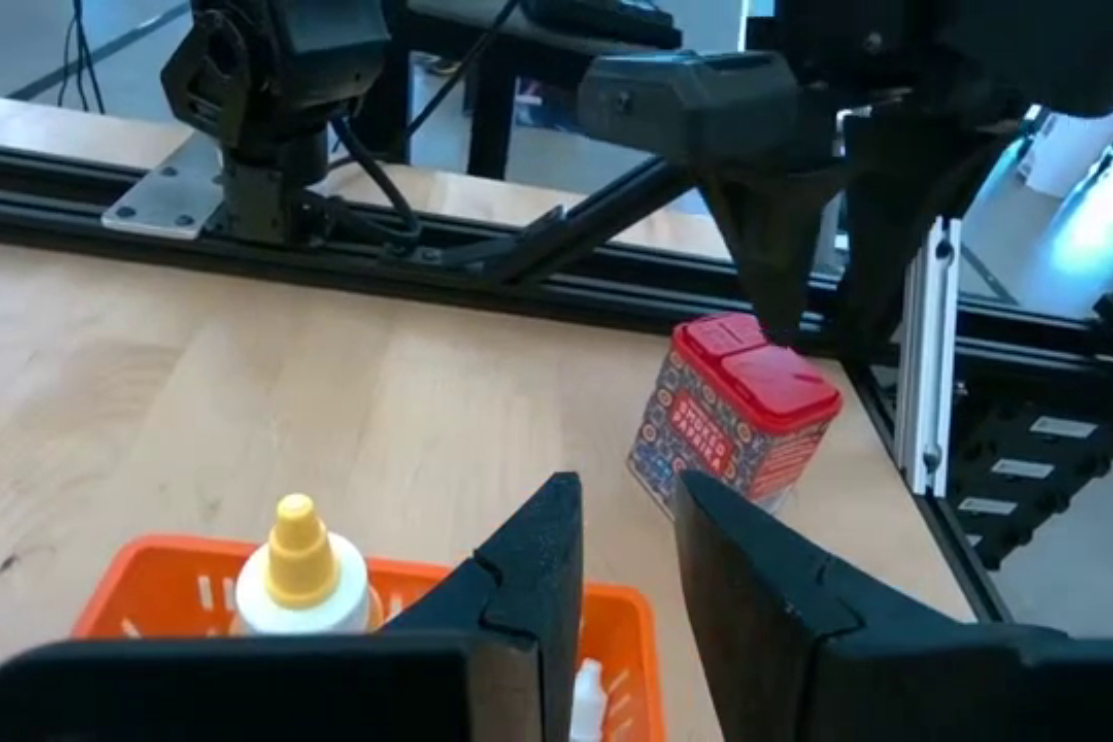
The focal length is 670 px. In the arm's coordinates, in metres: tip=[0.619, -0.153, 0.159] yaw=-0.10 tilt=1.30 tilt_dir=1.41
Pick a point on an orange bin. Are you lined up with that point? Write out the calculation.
Orange bin: at (165, 588)
Going straight down, the gripper lands: below the picture
Offset right in the picture ≈ -0.106 m
Offset up in the picture ≈ 0.041 m
Picture right, in the arm's axes = (cos(yaw), sin(yaw)) = (cos(-0.10), sin(-0.10)) = (0.995, -0.100)
Picture up, in the arm's axes = (-sin(yaw), cos(yaw)) = (0.100, 0.995)
Move = offset right × picture right + offset up × picture up = -0.106 × (0.995, -0.100) + 0.041 × (0.100, 0.995) = (-0.101, 0.051) m
Goal = tip + move = (0.619, -0.153) + (-0.101, 0.051) = (0.518, -0.102) m
Distance to move = √((-0.101)² + 0.051²) = 0.113 m
Lined up (within 0.02 m)? 0.113 ≥ 0.02, so no
